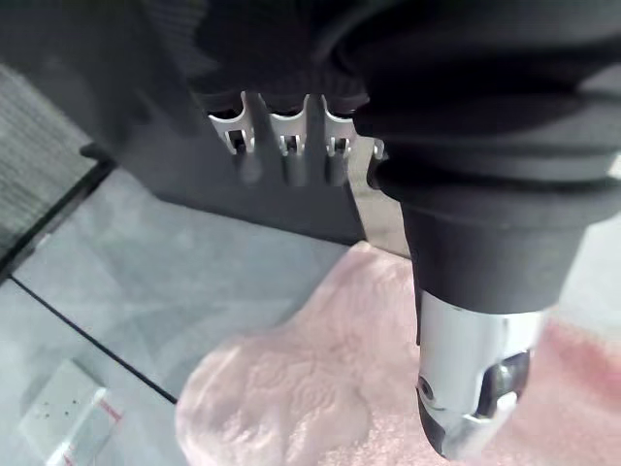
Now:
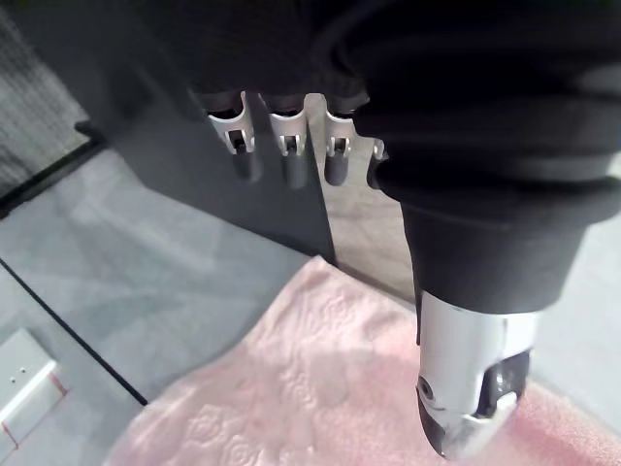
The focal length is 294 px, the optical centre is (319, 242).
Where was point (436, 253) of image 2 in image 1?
on the gripper
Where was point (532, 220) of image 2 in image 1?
on the gripper
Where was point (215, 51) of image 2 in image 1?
on the gripper
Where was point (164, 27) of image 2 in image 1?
on the gripper
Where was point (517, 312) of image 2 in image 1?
on the gripper
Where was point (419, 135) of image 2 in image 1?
on the gripper
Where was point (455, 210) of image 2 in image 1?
on the gripper
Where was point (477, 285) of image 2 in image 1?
on the gripper
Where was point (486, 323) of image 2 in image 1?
on the gripper
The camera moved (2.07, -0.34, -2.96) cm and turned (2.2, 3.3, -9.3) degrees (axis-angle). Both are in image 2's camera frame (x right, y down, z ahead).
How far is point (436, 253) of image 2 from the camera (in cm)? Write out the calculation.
In image 1: it moves with the camera, so can't triangulate
Depth ≈ 7.2 cm
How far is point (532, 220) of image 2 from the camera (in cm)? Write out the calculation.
In image 1: it moves with the camera, so can't triangulate
Depth ≈ 5.5 cm
